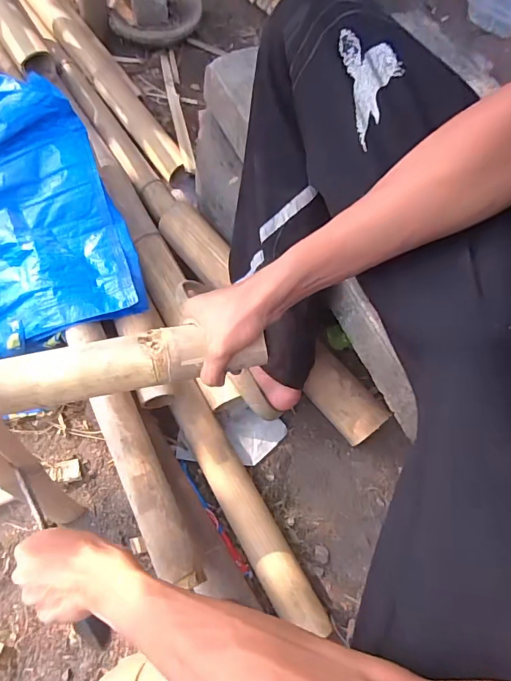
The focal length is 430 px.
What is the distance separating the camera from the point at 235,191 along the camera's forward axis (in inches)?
29.58

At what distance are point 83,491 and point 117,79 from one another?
38.34 inches

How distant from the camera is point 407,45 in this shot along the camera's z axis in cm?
45.9

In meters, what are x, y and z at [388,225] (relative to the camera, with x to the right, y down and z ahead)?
(0.106, -0.092, 0.392)

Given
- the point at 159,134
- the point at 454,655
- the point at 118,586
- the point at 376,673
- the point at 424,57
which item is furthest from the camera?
the point at 159,134

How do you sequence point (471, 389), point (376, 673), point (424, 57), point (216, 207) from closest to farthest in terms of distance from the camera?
point (376, 673)
point (471, 389)
point (424, 57)
point (216, 207)

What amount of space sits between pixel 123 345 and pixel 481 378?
311 mm

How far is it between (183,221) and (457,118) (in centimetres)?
48.9

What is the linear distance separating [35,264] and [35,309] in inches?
2.63

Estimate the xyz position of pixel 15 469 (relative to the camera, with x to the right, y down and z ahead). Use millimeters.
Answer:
(-250, 136, 402)

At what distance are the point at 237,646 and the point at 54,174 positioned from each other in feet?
2.227

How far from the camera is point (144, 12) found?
1.167 meters

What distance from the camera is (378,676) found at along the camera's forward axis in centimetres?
20.7

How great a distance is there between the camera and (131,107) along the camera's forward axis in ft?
3.346

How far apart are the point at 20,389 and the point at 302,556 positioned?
0.503 metres

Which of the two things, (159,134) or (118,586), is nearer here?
(118,586)

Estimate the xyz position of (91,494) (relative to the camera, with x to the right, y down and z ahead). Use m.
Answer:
(-0.278, 0.261, 0.660)

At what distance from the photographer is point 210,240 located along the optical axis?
2.527 ft

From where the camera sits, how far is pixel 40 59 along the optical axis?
3.122 feet

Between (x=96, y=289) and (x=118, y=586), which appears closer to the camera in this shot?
(x=118, y=586)

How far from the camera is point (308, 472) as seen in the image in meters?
0.743

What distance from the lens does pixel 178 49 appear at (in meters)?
1.239
